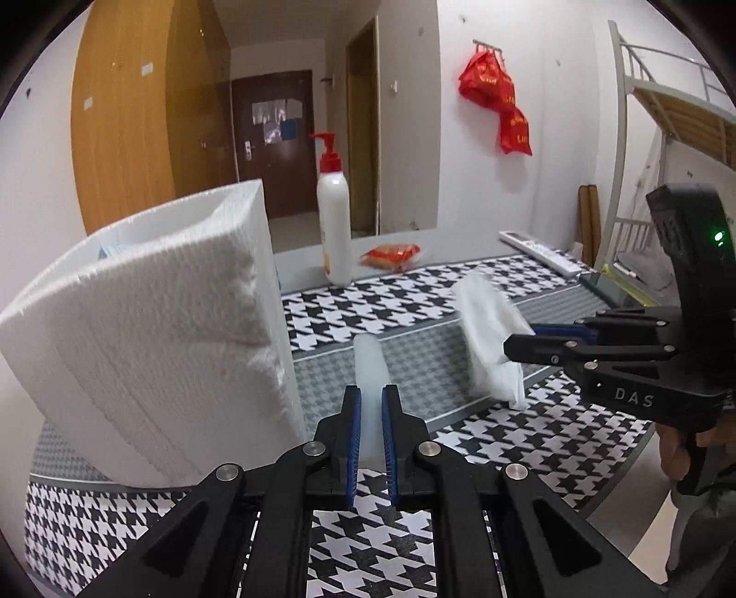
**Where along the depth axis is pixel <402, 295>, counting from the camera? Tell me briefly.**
35.1 centimeters or so.

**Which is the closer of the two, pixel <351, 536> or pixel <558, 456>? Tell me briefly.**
It looks like pixel <351, 536> is nearer.

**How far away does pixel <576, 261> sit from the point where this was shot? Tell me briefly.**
It's 45.5 centimeters away.

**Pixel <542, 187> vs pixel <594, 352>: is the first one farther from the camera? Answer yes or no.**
Yes.

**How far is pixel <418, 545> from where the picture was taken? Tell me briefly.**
Depth: 12.6 centimeters.

